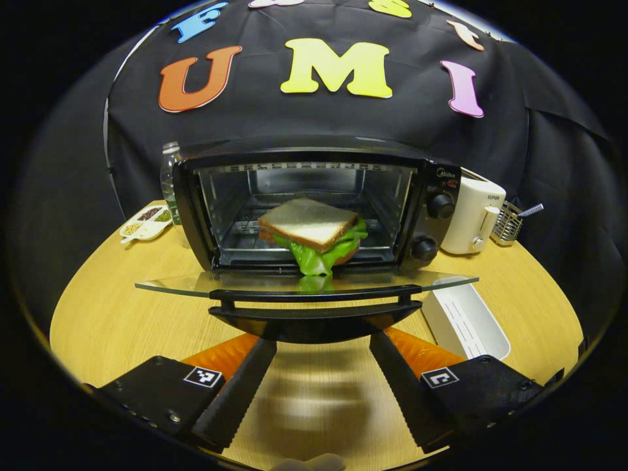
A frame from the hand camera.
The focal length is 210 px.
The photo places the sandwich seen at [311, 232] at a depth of 240 mm.
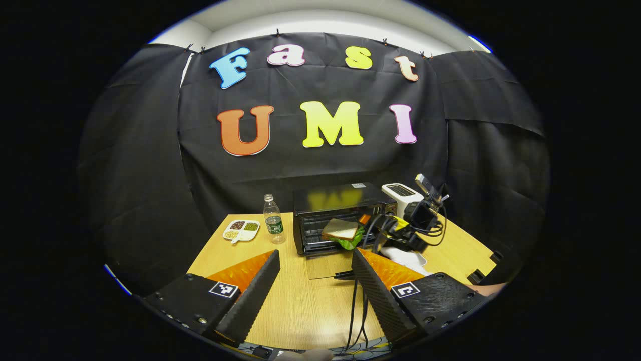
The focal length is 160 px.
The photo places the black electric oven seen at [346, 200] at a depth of 488 mm.
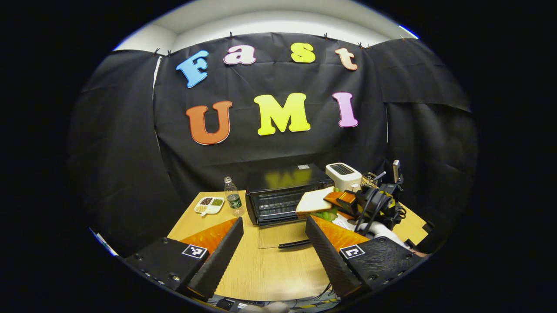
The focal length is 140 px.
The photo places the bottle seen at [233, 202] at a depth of 556 mm.
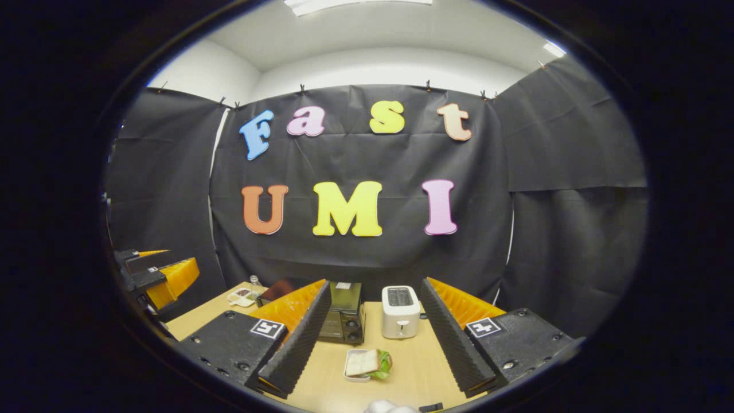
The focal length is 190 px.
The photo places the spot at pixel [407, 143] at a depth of 899 mm.
